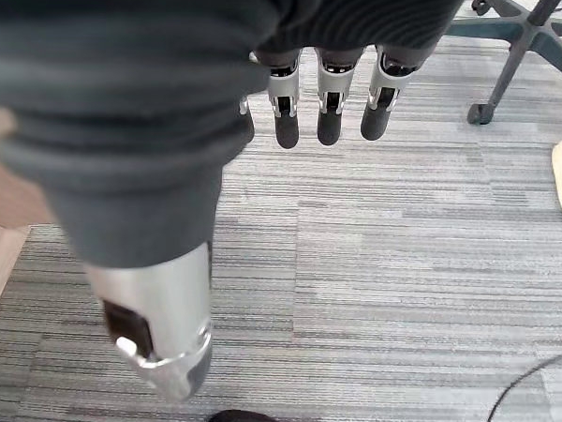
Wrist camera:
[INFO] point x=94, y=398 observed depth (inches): 18.0
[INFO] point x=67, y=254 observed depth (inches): 21.9
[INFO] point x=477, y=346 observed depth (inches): 19.3
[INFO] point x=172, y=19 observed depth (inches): 1.8
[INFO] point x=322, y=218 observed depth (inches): 23.1
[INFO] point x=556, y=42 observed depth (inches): 23.0
